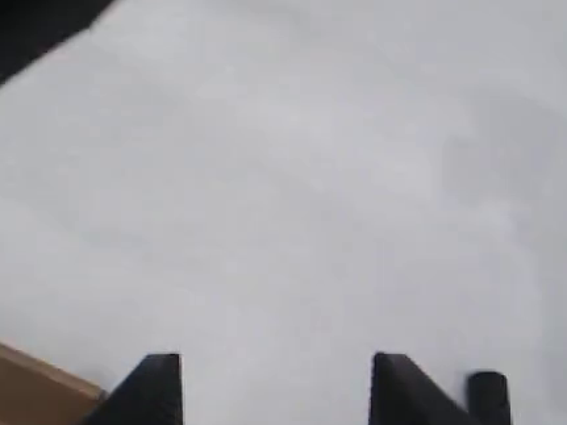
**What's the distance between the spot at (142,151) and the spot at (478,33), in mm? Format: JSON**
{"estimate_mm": 263}

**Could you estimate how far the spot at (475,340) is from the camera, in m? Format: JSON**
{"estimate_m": 0.291}

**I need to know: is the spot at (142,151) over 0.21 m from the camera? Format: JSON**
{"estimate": true}

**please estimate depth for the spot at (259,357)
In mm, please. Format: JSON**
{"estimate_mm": 260}

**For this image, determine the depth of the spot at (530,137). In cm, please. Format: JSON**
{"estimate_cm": 39.4}

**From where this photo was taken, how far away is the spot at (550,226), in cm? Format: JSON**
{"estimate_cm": 34.9}

